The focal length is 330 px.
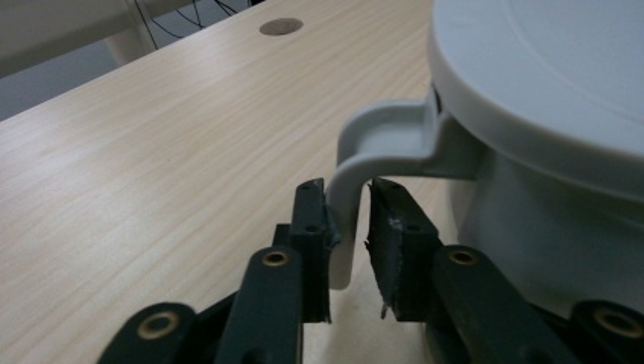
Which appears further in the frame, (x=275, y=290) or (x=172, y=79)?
(x=172, y=79)

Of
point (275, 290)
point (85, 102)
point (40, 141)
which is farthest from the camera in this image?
point (85, 102)

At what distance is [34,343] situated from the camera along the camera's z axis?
13.5cm

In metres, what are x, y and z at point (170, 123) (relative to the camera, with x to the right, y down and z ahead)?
(-0.116, -0.045, 0.254)

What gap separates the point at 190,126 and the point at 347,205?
200 millimetres

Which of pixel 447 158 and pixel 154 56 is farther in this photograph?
pixel 154 56

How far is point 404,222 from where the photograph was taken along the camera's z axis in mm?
80

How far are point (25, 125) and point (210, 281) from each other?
232mm

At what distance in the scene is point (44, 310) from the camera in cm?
14.6

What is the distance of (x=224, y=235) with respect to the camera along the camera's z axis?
173mm

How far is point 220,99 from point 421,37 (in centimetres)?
23.4

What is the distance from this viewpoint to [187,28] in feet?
5.10

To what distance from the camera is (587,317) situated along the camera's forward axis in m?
0.06

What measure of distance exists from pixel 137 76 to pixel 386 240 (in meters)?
0.32

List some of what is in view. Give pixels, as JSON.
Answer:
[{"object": "lid", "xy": [547, 69]}]

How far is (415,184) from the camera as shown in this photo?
0.645 feet

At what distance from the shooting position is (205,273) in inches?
6.16

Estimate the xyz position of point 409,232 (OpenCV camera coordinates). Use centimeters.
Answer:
(2.0, 1.2, 7.6)
